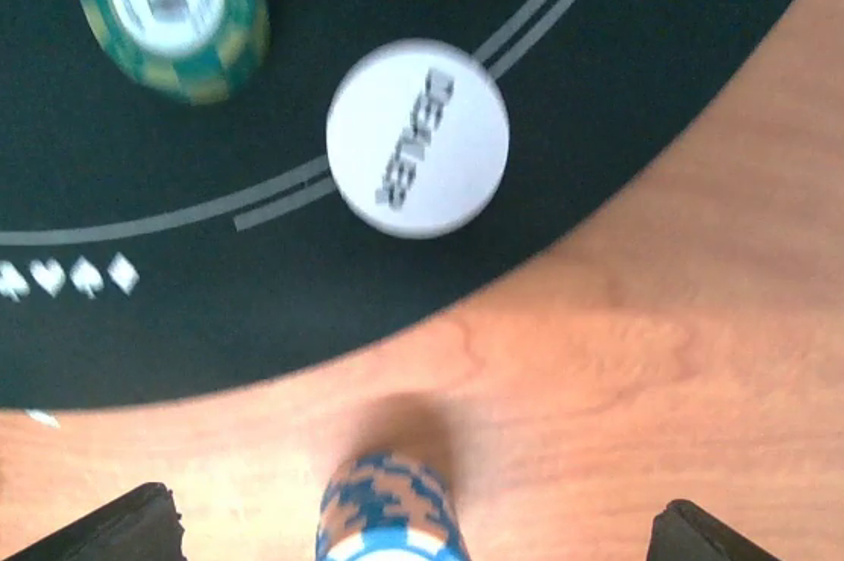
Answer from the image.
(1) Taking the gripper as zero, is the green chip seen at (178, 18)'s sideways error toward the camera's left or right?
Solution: Left
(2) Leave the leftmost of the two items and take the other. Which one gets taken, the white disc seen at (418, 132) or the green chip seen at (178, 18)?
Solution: The white disc
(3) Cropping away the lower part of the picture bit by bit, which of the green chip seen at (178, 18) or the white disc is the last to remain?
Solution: The green chip
